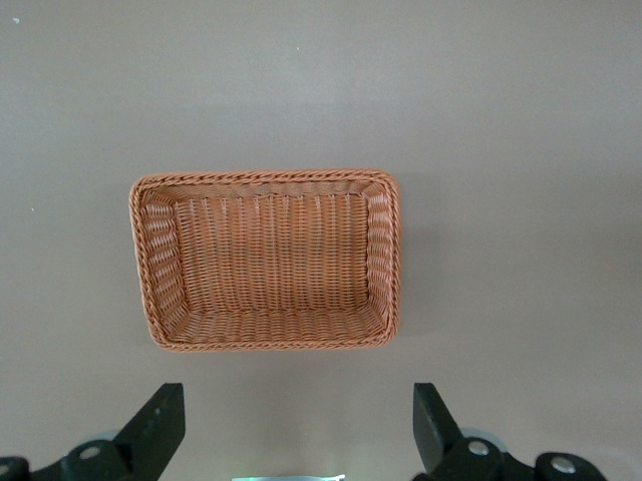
[INFO] up/down move to align with the brown basket at (x=257, y=260) (tool frame): up 5 mm
[INFO] the brown basket at (x=257, y=260) lateral side vs the fingertips: left
[INFO] approach-axis distance from the jaw tips to the brown basket at (x=257, y=260): 403 mm
